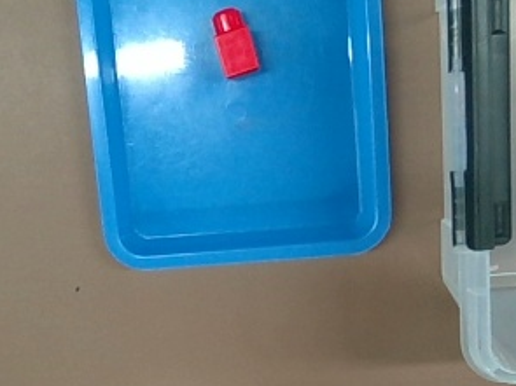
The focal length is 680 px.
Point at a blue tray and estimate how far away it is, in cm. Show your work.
Pixel: (259, 166)
Opposite edges: (87, 85), (381, 58)
Size in pixels = sqrt((381 - 87)^2 + (85 - 58)^2) = 295 px
True size: about 26.4 cm
Distance from the camera = focal length * true size / size in pixels = 680 * 26.4 / 295 = 60.9 cm
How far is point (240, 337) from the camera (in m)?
0.667
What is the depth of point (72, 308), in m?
0.666
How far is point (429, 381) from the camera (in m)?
0.671
